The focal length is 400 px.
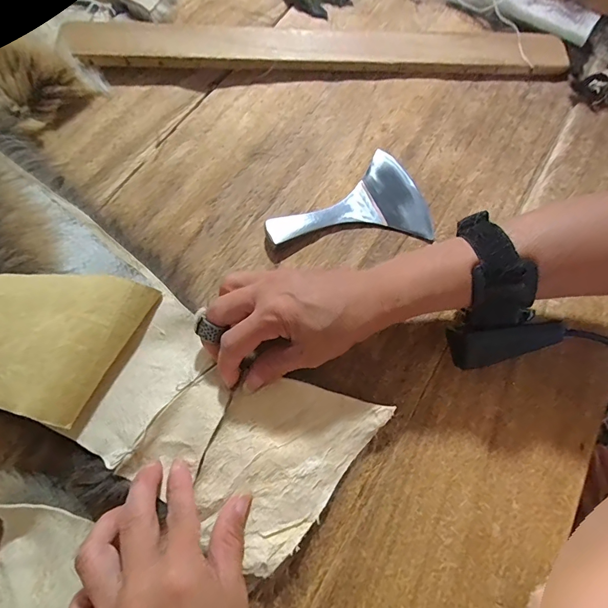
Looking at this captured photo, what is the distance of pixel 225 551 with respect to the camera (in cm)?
22.9

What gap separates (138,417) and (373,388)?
0.542 feet

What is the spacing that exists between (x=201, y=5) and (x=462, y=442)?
50.1 centimetres

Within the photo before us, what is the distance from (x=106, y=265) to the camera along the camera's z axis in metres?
0.309

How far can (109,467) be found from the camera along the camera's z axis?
10.08 inches

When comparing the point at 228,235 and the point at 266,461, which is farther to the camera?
the point at 228,235

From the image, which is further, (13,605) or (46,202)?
(46,202)

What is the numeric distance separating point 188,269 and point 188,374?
89 millimetres

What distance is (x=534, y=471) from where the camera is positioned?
0.895ft

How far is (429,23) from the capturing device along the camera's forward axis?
1.394 ft

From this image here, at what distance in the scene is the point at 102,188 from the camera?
0.356 meters

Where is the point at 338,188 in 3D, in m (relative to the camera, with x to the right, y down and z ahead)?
(0.030, -0.103, 0.352)

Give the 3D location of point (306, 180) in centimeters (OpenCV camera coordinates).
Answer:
(0.2, -11.1, 35.7)

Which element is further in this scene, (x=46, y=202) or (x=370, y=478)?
(x=46, y=202)

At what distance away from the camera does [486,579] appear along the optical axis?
25.1 cm

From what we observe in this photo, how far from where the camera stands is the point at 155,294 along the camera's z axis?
0.293m

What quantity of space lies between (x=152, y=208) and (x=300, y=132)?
153 mm

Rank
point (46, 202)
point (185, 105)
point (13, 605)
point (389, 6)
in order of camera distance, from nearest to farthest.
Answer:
point (13, 605)
point (46, 202)
point (185, 105)
point (389, 6)

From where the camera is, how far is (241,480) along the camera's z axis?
0.263 m

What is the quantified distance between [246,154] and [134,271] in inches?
5.88

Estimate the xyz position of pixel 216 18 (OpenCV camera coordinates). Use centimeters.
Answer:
(-9.4, -30.5, 42.5)

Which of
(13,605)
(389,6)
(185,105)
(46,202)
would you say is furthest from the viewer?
(389,6)

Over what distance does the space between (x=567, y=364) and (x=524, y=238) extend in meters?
0.123
